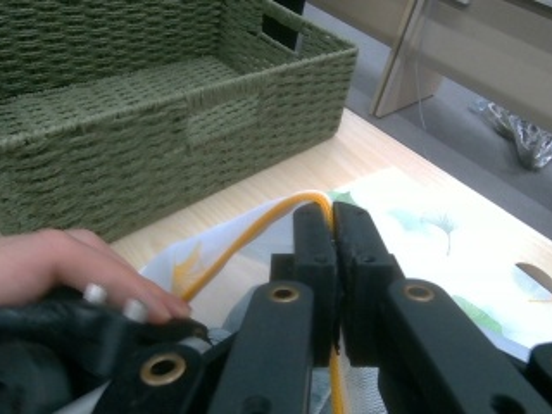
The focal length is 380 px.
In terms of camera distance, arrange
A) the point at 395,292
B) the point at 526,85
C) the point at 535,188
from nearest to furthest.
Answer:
the point at 395,292, the point at 526,85, the point at 535,188

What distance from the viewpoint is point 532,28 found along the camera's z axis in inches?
49.57

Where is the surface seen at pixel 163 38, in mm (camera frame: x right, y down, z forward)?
(-158, -237, 532)

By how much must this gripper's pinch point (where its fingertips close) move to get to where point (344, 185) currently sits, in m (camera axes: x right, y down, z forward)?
(0.066, -0.032, 0.323)

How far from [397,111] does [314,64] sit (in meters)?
1.76

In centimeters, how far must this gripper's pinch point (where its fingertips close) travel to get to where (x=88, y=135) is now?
21.5

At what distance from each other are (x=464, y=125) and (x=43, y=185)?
7.094 feet

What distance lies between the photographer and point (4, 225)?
266mm

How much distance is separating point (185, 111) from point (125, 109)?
50 mm

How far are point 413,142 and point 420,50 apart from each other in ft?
1.40

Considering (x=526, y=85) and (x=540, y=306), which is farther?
(x=526, y=85)

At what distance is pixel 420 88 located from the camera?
1988 millimetres

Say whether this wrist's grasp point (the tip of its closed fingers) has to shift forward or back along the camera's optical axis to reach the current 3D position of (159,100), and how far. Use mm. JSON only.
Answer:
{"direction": "forward", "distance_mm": 176}

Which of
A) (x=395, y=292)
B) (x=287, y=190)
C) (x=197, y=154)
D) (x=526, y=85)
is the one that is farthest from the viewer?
(x=526, y=85)

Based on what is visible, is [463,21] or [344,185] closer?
[344,185]

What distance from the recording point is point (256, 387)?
4.9cm

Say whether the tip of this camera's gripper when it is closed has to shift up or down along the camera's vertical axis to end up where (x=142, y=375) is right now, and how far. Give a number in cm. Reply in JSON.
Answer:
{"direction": "down", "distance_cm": 1.8}

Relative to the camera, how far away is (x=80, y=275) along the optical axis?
13.4 cm

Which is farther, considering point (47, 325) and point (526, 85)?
point (526, 85)

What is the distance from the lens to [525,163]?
5.949 ft

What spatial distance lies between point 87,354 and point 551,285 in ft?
1.41

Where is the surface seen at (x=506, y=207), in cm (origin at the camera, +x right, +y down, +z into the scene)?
(100.1, 0.3, 157.7)

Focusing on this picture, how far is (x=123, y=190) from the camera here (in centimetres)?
31.1

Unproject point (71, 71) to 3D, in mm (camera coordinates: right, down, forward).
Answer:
(-254, -169, 476)

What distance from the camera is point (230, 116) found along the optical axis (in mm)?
501

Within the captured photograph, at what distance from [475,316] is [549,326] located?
74 millimetres

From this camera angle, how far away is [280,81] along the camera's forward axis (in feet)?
1.20
